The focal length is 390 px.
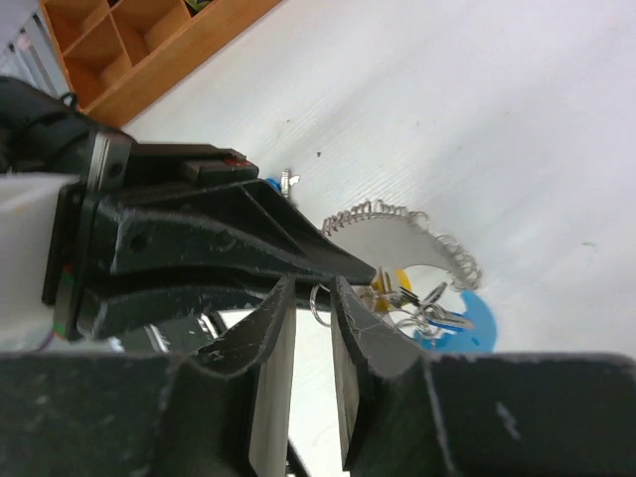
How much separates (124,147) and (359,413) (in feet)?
0.367

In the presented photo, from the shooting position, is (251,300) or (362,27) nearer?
(251,300)

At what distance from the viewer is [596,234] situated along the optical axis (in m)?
0.290

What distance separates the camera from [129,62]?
41.7 centimetres

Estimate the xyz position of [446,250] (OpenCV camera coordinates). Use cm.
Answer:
(10.8, 0.9, 32.6)

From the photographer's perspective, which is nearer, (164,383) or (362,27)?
(164,383)

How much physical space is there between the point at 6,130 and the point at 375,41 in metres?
0.308

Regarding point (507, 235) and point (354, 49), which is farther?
point (354, 49)

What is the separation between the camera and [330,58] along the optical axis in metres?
0.379

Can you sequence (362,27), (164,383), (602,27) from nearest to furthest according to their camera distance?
(164,383), (602,27), (362,27)

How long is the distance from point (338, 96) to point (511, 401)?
373 mm

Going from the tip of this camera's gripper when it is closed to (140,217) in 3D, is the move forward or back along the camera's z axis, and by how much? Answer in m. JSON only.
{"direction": "back", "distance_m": 0.027}

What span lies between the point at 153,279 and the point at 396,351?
0.335ft

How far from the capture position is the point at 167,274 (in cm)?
15.0

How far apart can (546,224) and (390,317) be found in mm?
184

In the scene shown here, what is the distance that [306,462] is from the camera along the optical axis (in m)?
0.355

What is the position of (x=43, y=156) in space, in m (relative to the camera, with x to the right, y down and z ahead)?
(-0.114, -0.035, 0.160)

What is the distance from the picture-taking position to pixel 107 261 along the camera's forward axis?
0.126 meters

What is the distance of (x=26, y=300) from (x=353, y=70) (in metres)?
0.330

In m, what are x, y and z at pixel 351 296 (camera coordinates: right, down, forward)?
(0.010, 0.018, 0.121)

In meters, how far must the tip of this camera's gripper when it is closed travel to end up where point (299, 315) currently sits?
0.227

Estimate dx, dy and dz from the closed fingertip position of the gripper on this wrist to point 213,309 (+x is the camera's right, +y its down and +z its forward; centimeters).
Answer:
(-4.3, 1.3, 1.5)

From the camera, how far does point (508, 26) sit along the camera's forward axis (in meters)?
0.324

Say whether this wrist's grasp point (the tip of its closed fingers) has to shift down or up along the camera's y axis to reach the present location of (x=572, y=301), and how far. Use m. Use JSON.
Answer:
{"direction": "down", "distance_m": 0.030}

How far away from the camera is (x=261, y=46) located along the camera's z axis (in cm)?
40.8

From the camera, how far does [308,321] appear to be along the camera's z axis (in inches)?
14.40

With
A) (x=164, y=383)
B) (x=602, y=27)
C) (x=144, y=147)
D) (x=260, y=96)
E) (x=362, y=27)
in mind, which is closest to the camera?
(x=164, y=383)
